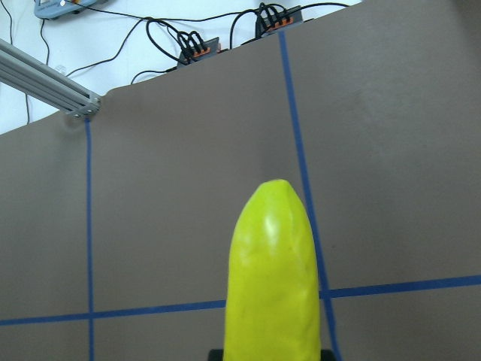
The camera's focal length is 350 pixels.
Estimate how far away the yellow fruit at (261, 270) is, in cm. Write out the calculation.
Real size ~ 3.5 cm
Opposite edges: (229, 270), (316, 270)
Apparent size = 316 - 229 = 87 px
Depth = focal length * real size / apparent size = 350 * 3.5 / 87 = 14.1 cm
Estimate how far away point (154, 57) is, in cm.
79.3
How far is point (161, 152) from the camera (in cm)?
59.4
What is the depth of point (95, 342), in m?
0.562
